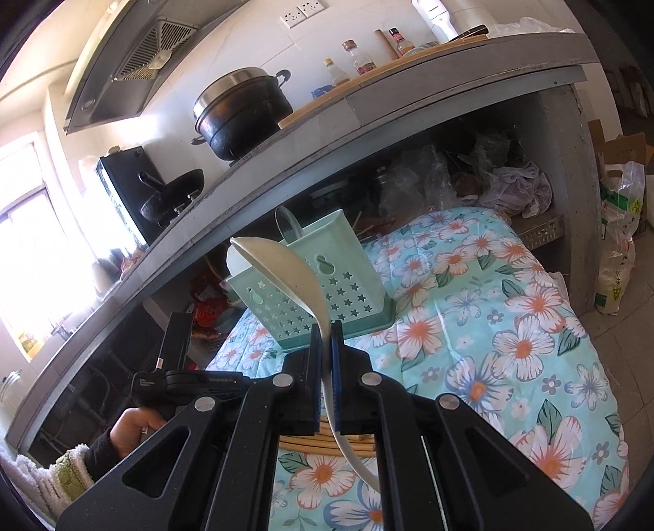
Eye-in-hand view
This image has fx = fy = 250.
**Range to the surface at (185, 336) (m)?**
0.241

**is there a white ladle here
Answer yes or no.**
Yes.

**From the camera's point of view, which is nearer: the surface at (470, 387) or the grey countertop located at (408, 82)? If something is missing from the image, reply 'can't see it'.**
surface at (470, 387)

**Okay, the surface at (220, 182) versus the surface at (314, 103): which one's closer to the camera?**
surface at (314, 103)

